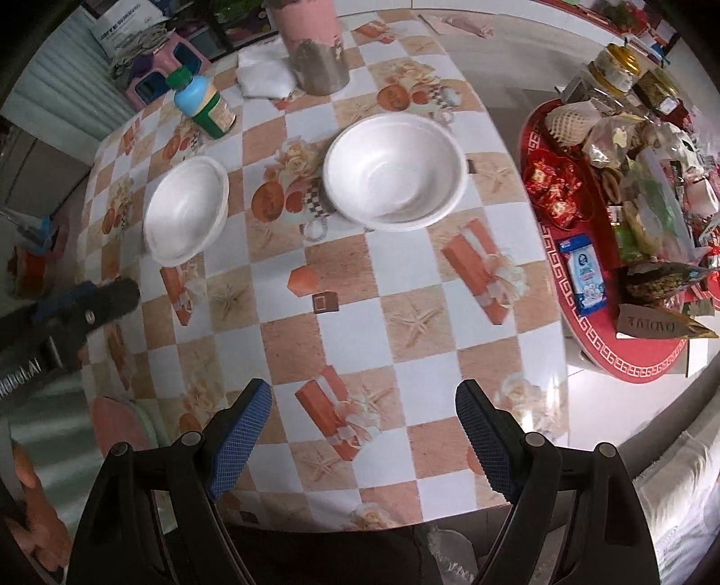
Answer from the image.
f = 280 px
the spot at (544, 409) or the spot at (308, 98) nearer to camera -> the spot at (544, 409)
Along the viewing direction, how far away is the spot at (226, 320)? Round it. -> 11 inches
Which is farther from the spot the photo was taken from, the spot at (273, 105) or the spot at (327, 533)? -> the spot at (273, 105)
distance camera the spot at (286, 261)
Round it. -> 11 inches
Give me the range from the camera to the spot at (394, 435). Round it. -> 10 inches
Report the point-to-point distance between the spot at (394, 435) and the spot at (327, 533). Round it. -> 6 inches
